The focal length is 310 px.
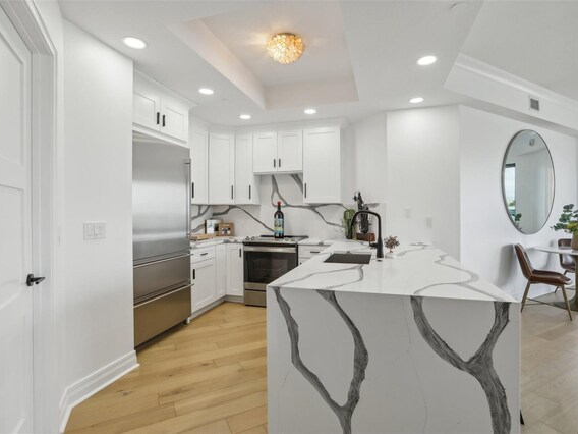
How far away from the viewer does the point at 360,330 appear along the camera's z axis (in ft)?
4.36

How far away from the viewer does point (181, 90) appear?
299 centimetres

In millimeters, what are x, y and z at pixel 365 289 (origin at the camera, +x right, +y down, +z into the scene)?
(341, 322, 1350)

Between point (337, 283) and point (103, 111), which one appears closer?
point (337, 283)

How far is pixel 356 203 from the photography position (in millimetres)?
4109

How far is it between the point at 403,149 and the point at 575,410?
8.71ft

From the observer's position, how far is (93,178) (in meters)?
2.06

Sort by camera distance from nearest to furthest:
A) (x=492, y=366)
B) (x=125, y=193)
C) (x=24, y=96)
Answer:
(x=492, y=366) → (x=24, y=96) → (x=125, y=193)

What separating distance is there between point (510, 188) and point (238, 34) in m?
3.65

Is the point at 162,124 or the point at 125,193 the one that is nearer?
the point at 125,193

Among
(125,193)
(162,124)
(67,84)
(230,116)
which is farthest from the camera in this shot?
(230,116)

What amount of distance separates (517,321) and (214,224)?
148 inches

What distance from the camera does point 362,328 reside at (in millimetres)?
1324

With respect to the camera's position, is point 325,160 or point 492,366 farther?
point 325,160

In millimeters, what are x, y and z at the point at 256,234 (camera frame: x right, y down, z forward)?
(-467, 262, 4525)

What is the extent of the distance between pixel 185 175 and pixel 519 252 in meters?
3.92

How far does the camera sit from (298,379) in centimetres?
140

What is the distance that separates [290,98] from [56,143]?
8.12ft

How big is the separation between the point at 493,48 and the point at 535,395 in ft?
9.59

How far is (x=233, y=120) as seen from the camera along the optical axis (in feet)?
13.2

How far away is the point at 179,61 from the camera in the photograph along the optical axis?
2440 mm

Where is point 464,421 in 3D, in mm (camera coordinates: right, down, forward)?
(701, 813, 1209)

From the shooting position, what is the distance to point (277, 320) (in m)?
1.43
